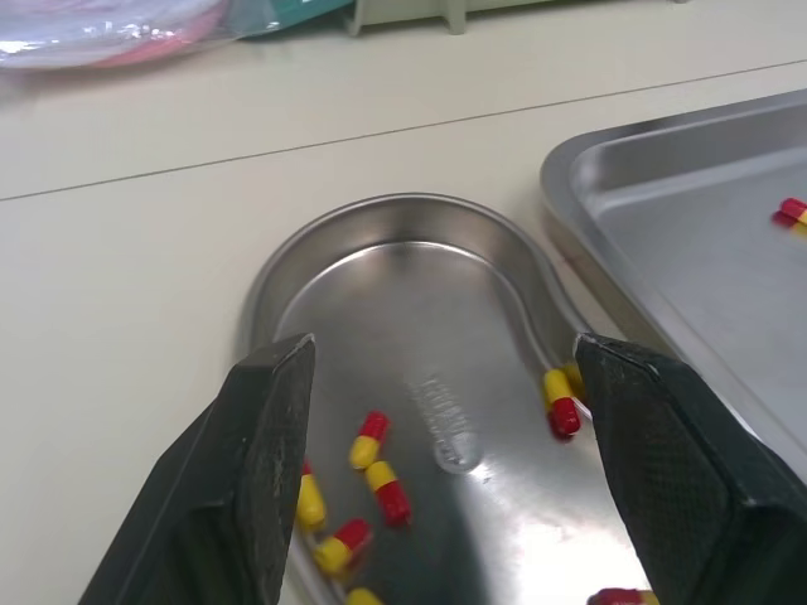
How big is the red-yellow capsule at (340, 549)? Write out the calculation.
Physical span ~ 1.7 cm
Edges: (319, 567), (368, 527)
Apparent span = sqrt((368 - 319)**2 + (567 - 527)**2) = 63 px
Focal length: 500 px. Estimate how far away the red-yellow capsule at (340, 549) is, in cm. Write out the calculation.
Depth = focal length * physical span / apparent span = 500 * 1.7 / 63 = 13.5 cm
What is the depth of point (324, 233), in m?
0.201
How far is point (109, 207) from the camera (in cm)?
23.2
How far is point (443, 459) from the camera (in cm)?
15.3
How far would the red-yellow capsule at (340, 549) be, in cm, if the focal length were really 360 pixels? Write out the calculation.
Depth = focal length * physical span / apparent span = 360 * 1.7 / 63 = 9.7 cm
